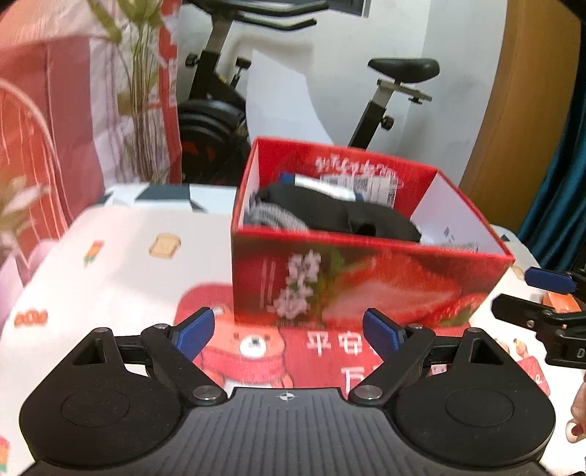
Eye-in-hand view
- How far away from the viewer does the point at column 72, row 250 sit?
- 0.323 meters
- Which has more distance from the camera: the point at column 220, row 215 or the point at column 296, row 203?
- the point at column 220, row 215
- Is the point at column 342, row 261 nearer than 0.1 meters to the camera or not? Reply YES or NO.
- NO
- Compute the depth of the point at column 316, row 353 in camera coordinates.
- 0.271 meters
